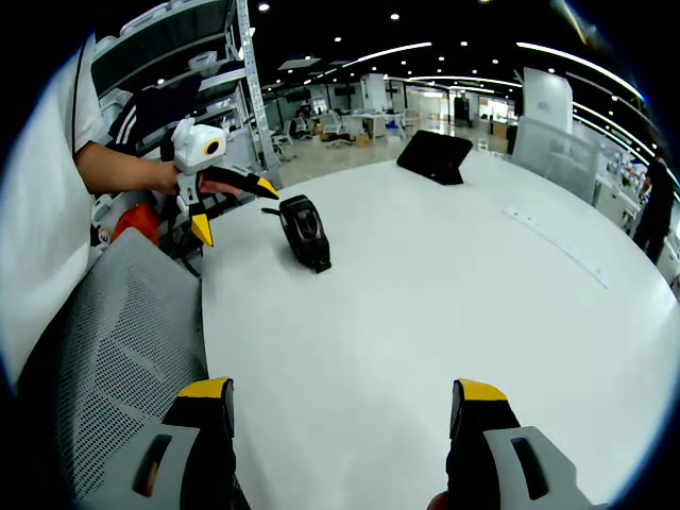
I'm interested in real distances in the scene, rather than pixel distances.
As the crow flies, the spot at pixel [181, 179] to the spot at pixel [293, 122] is 212.6 in.
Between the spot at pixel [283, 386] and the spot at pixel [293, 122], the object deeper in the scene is the spot at pixel [293, 122].
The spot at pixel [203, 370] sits 9.1 in from the camera.
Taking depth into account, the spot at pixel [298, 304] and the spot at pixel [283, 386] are 4.0 in apart.
